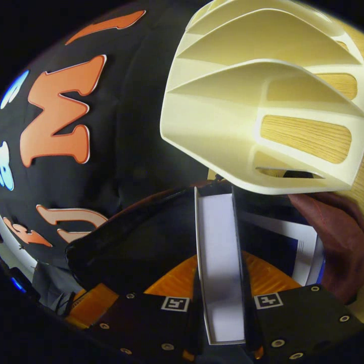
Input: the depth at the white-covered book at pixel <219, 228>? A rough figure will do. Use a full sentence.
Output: The distance between the lens and the white-covered book at pixel <219, 228> is 120 millimetres.
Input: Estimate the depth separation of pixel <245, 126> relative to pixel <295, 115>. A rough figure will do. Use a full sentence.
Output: The extra depth of pixel <245, 126> over pixel <295, 115> is 93 millimetres.
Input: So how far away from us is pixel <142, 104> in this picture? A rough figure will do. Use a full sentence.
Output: By my estimate, pixel <142, 104> is 391 millimetres from the camera.
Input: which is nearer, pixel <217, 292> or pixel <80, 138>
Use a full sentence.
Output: In the depth comparison of pixel <217, 292> and pixel <80, 138>, the closer one is pixel <217, 292>.
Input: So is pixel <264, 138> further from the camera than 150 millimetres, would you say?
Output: Yes
